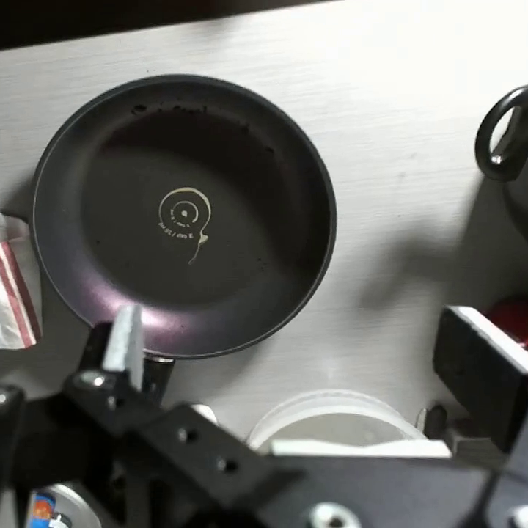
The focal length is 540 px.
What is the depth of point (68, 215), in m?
0.59
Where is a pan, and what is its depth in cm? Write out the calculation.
Position in the image: (183, 199)
Endpoints: (91, 101), (275, 331)
Size in pixels = sqrt((275 - 91)**2 + (331 - 101)**2) = 295 px
Actual size ~ 30.0 cm
Distance = focal length * actual size / size in pixels = 540 * 30.0 / 295 = 54.9 cm
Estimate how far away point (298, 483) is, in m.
0.08
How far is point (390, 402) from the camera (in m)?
0.68
